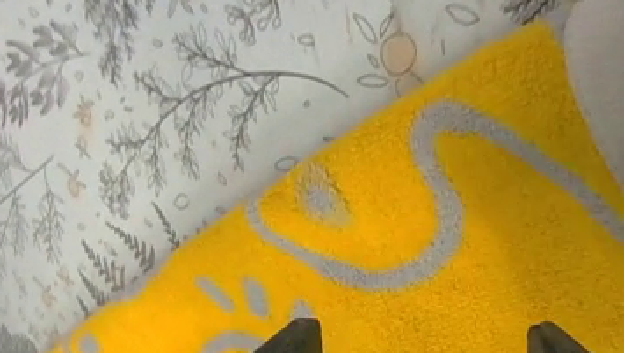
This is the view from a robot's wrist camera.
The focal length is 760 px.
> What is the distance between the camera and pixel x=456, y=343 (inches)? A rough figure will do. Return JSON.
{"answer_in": 8}
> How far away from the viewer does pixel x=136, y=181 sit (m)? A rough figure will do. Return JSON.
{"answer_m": 0.33}
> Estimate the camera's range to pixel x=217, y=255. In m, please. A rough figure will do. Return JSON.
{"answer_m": 0.27}
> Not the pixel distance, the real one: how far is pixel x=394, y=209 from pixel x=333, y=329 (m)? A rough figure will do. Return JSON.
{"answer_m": 0.06}
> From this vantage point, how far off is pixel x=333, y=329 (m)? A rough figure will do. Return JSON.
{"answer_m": 0.25}
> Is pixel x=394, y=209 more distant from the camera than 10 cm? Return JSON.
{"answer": true}
